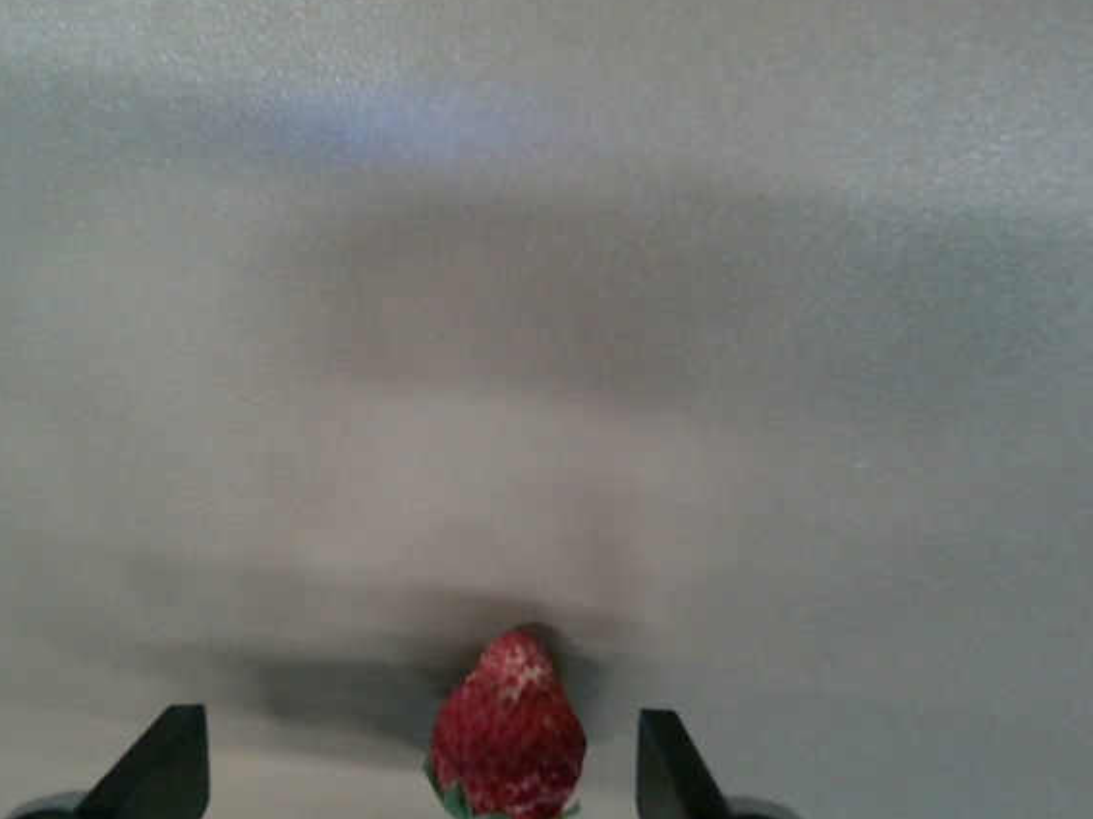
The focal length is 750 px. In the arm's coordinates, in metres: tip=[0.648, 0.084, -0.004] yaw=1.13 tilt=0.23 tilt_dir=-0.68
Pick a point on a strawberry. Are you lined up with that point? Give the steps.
Strawberry: at (503, 769)
Where the gripper would land: (430, 727)
Offset right in the picture ≈ 0.016 m
Offset up in the picture ≈ 0.013 m (measured parallel to the ground, though from here the point appears below the landing spot)
Picture right, in the arm's axes = (cos(yaw), sin(yaw)) = (cos(1.13), sin(1.13)) = (0.427, 0.904)
Picture up, in the arm's axes = (-sin(yaw), cos(yaw)) = (-0.904, 0.427)
Move = offset right · picture right + offset up · picture up = 0.016 · (0.427, 0.904) + 0.013 · (-0.904, 0.427) = (-0.005, 0.020) m
New position = tip + move = (0.648, 0.084) + (-0.005, 0.020) = (0.643, 0.104) m
Distance to move = √((-0.005)² + 0.020²) = 0.021 m
Lined up (within 0.02 m)? 0.021 ≥ 0.02, so no
